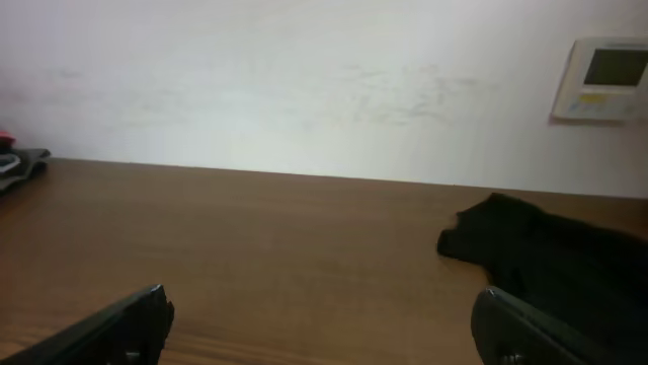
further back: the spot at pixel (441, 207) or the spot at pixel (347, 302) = the spot at pixel (441, 207)
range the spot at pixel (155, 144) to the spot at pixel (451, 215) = 22 inches
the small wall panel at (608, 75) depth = 20 inches
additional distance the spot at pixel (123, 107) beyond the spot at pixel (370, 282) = 10 inches
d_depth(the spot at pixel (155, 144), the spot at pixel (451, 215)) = 5 inches
